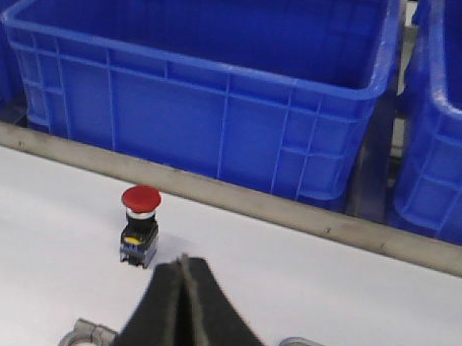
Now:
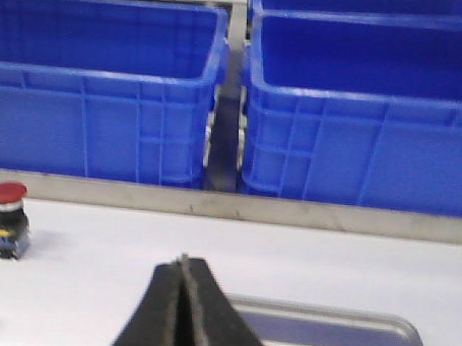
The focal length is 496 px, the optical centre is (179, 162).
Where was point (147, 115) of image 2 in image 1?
[296, 126]
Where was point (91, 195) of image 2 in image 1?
[221, 196]
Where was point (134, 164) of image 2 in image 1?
[271, 173]
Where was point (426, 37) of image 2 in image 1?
out of view
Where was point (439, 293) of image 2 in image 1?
out of view
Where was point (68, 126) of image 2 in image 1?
[206, 125]
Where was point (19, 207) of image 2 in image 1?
[152, 216]
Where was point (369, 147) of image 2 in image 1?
out of view
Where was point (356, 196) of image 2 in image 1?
out of view
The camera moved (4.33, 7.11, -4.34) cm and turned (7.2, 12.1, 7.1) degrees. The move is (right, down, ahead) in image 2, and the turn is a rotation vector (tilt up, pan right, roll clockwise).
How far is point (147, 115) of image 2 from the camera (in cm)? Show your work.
Match in image 1: (296, 126)
Lens distortion: small
With the camera's turn undone = (296, 126) rotated by (-7.2, -12.1, -7.1) degrees = (188, 181)
Shift in y = 181 - 115 = 66 px
Pixels from centre = 181 - 162 = 19 px
Depth = (focal length * move down - pixels from centre * move ahead) / shift = (496 * 7.11 - 19 * (-4.34)) / 66 = (3526.56 - (-82.46)) / 66 = 3609.02 / 66 = 54.7 cm
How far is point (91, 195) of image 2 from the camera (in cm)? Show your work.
Match in image 1: (221, 196)
Lens distortion: small
With the camera's turn undone = (221, 196) rotated by (-7.2, -12.1, -7.1) degrees = (124, 261)
Shift in y = 261 - 195 = 66 px
Pixels from centre = 261 - 162 = 99 px
Depth = (focal length * move down - pixels from centre * move ahead) / shift = (496 * 7.11 - 99 * (-4.34)) / 66 = (3526.56 - (-429.66)) / 66 = 3956.22 / 66 = 59.9 cm
